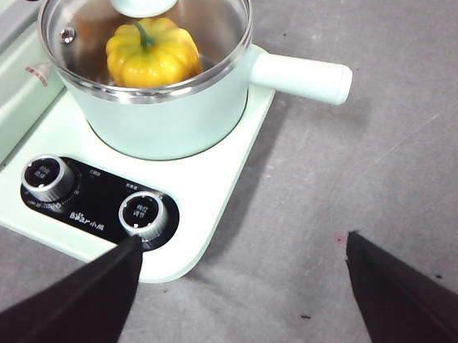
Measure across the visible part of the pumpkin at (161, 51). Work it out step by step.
Physical size: about 7.8 cm
Edges: (106, 57), (196, 48)
Size in the image = sqrt((196 - 106)^2 + (57 - 48)^2) = 90 px
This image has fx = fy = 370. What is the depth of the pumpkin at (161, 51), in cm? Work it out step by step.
Distance = focal length * physical size / size in the image = 370 * 7.8 / 90 = 32.1 cm
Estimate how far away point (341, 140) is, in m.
0.40
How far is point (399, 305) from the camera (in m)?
0.09
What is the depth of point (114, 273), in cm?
9.9
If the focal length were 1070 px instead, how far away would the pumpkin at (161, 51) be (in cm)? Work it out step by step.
Distance = focal length * physical size / size in the image = 1070 * 7.8 / 90 = 92.7 cm
